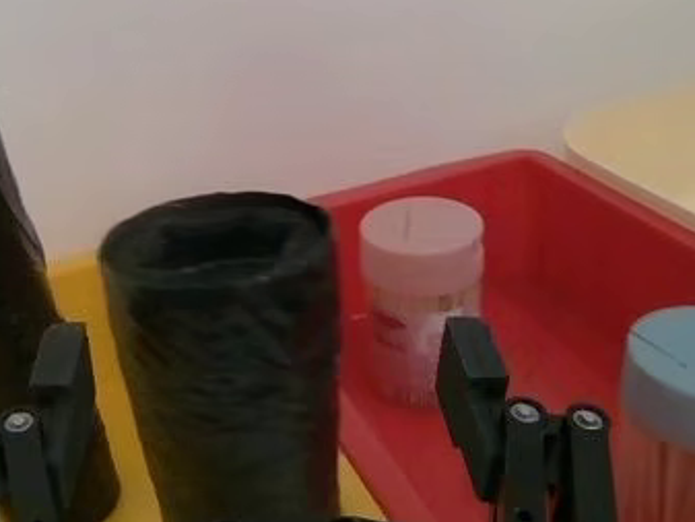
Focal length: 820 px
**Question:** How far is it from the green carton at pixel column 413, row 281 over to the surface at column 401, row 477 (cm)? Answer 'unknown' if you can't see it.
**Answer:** unknown

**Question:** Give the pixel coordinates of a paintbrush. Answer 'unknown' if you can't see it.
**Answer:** unknown

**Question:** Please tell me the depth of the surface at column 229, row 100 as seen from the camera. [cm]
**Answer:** 41.7 centimeters

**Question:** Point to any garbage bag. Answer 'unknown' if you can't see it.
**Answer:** column 225, row 300

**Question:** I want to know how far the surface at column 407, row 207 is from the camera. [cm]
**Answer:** 36.0 centimeters

